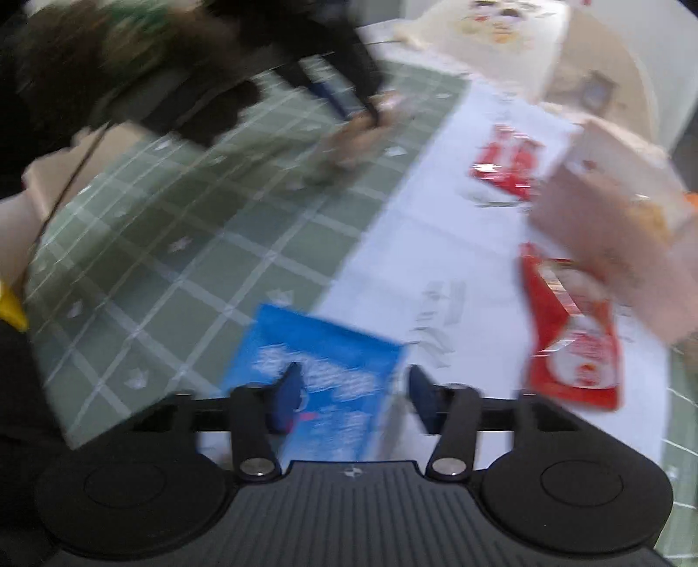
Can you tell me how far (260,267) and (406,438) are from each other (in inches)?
5.56

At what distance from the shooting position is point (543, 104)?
0.41m

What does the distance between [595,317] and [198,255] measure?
285 millimetres

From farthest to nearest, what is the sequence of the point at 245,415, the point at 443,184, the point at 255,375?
the point at 443,184 > the point at 255,375 > the point at 245,415

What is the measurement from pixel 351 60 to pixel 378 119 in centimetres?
7.4

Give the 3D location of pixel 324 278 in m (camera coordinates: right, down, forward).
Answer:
(-0.019, -0.010, 0.209)

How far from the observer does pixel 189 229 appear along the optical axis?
0.23 metres

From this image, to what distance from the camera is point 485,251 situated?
9.05 inches

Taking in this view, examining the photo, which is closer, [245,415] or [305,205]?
[245,415]

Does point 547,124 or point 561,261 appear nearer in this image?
point 561,261

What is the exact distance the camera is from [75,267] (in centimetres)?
20.5

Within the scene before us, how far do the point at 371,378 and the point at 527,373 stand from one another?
0.10 metres

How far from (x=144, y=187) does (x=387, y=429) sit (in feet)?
0.99

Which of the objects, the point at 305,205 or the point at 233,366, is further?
the point at 305,205

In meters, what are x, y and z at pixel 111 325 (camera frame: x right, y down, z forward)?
(-0.170, 0.022, 0.181)

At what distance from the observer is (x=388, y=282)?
8.26 inches

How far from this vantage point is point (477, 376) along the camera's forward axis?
17.8cm

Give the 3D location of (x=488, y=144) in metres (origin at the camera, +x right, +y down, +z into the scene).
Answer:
(0.151, -0.169, 0.315)

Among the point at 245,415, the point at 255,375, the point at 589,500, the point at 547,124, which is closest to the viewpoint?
the point at 589,500

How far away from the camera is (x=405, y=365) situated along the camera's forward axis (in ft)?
0.59

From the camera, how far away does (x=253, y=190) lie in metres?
0.25

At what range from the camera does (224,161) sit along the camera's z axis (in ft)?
0.91

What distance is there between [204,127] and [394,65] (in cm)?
39.5
